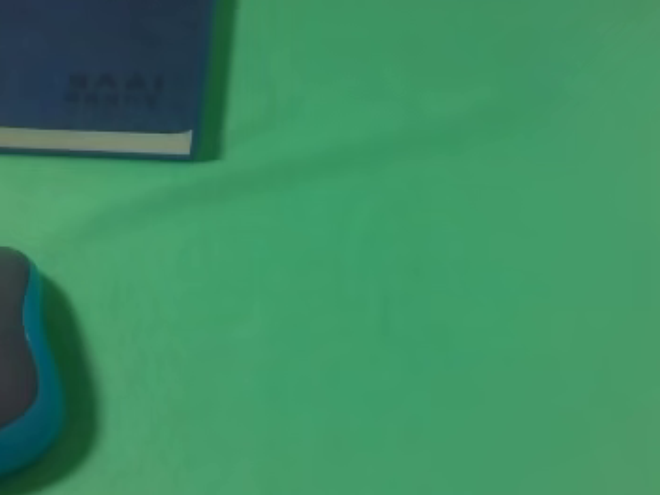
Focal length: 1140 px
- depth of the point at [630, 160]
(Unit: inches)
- That's 19.7 in.
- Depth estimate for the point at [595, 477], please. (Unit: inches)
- Its depth is about 15.8 in.
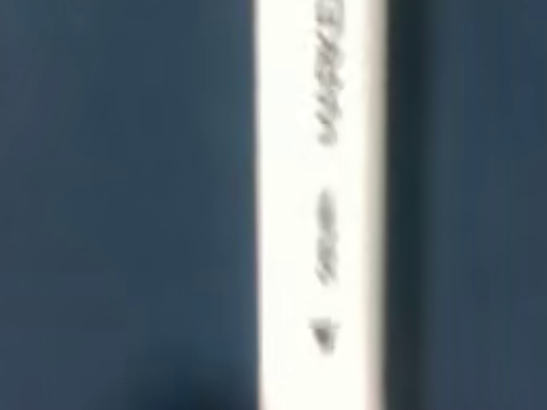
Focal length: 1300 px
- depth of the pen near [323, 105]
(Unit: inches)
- That's 6.4 in.
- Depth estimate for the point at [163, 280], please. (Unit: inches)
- Its depth is about 7.3 in.
